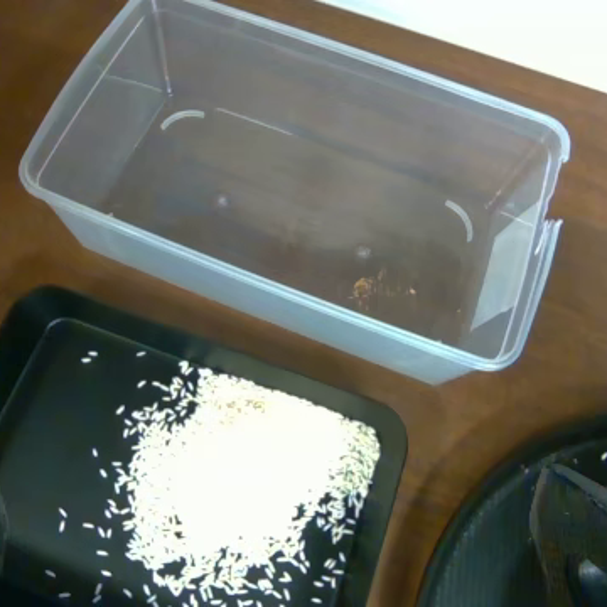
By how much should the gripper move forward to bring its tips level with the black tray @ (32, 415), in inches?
Roughly 9.0 inches
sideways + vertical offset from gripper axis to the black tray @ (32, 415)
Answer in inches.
Left by 6.4 inches, then down by 6.3 inches
